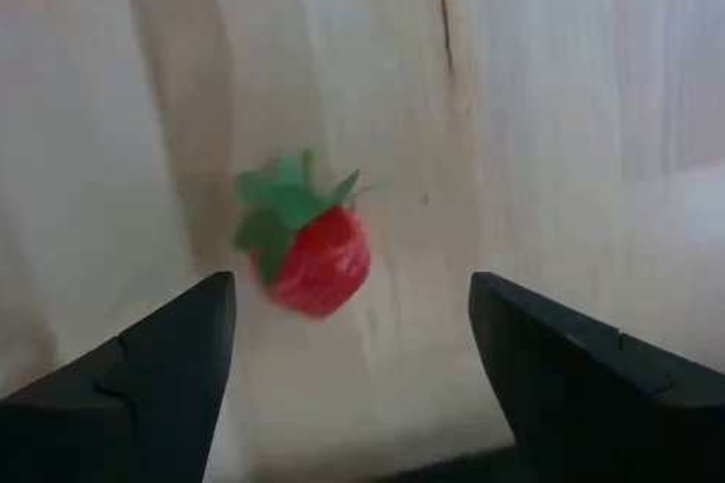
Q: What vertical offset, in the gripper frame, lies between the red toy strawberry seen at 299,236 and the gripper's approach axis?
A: 0.9 cm up
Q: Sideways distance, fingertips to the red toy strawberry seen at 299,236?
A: 1.5 cm left
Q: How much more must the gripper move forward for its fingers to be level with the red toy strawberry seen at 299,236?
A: 1.1 cm
